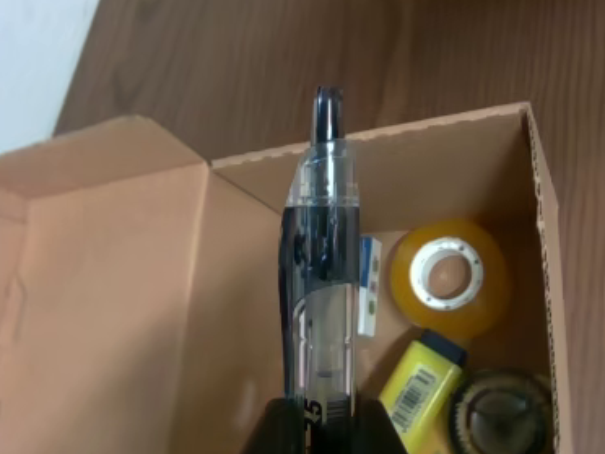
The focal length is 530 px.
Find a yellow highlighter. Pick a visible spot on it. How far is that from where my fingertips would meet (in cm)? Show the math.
Where the fingertips would meet: at (316, 428), depth: about 9.5 cm
Yellow highlighter: at (426, 373), depth: about 22.3 cm
Ahead = object depth - fingertip depth = 22.3 - 9.5 = 12.8 cm
Right of the fingertips: about 4.5 cm
Down from the fingertips: about 2.2 cm
Total distance = sqrt(ahead^2 + right^2 + down^2) = sqrt(12.8^2 + 4.5^2 + 2.2^2) = 13.7 cm
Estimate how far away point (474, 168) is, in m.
0.21
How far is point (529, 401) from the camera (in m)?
0.21
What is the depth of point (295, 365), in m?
0.09
